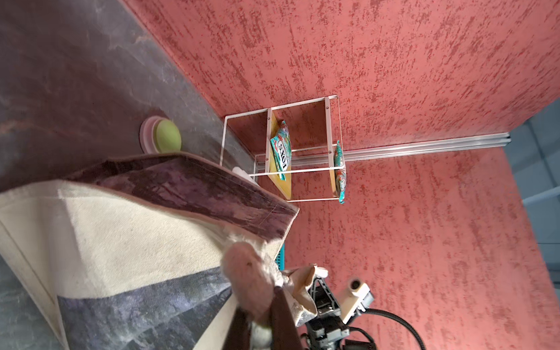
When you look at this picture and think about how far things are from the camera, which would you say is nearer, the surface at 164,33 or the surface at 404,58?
surface at 164,33
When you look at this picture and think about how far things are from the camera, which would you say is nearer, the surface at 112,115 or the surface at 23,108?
surface at 23,108
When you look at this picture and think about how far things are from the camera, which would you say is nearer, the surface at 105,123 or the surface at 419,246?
surface at 105,123
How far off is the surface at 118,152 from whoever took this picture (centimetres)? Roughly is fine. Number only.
35
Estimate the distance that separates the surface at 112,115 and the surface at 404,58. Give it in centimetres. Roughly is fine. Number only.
61
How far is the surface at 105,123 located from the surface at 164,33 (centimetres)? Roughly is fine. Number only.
25
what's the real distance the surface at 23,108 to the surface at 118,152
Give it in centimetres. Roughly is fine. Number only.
12
